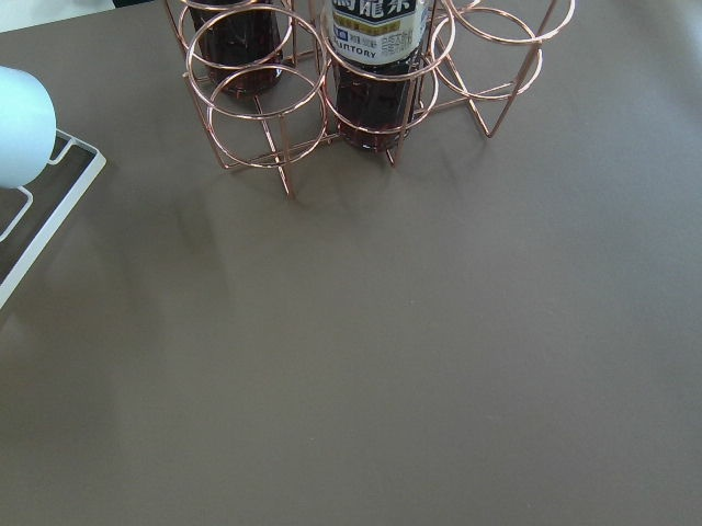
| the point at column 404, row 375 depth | 14.7 inches |
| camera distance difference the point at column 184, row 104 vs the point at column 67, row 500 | 3.9 inches |
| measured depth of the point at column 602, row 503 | 13.8 inches |
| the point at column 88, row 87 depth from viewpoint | 17.3 inches |
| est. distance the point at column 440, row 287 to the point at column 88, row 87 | 13.6 inches |
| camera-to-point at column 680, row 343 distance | 15.3 inches |
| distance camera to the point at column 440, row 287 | 15.5 inches |
